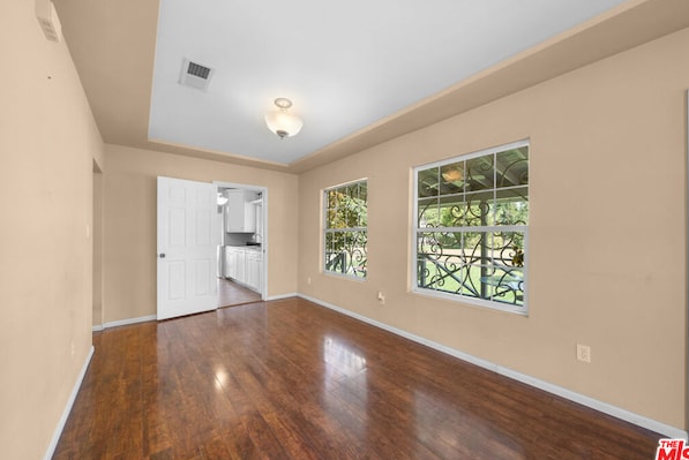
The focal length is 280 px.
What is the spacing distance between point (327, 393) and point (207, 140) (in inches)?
140

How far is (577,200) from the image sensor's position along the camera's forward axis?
2.17 m

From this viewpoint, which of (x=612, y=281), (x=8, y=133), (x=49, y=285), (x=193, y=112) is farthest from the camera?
(x=193, y=112)

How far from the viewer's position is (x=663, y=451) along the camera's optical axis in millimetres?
1671

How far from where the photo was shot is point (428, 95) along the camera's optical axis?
2718 mm

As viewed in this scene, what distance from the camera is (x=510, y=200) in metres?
2.65

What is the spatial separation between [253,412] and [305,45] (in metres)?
2.65

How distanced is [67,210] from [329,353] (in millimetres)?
2517

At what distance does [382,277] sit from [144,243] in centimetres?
348

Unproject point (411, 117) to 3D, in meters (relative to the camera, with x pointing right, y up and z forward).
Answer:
(0.72, 1.22, 3.05)

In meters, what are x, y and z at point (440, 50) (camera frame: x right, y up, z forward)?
(0.70, 1.32, 2.07)

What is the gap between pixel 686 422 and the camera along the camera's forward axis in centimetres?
173

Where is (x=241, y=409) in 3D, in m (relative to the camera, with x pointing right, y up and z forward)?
(-0.74, -1.30, 2.01)

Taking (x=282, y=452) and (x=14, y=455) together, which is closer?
(x=14, y=455)

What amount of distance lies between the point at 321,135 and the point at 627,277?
11.0 ft

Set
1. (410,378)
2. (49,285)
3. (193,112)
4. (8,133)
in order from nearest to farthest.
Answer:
(8,133), (49,285), (410,378), (193,112)

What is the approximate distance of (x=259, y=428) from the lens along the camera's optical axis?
5.97 feet

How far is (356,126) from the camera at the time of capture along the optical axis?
352 centimetres

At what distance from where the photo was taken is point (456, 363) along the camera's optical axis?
9.09ft

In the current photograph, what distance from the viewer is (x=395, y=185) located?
12.1 feet

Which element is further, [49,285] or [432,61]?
[432,61]

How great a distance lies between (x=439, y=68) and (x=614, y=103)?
1.25 meters
